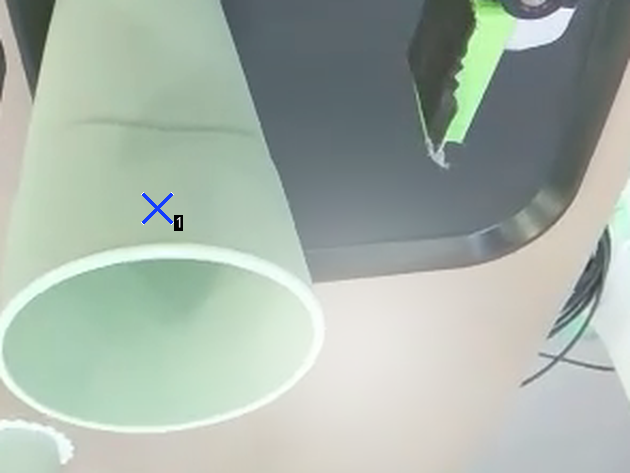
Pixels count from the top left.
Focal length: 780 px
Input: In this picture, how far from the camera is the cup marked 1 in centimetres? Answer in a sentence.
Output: It's roughly 17.0 cm from the lens.
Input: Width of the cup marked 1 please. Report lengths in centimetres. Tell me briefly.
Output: Around 7.1 cm, I'd say.
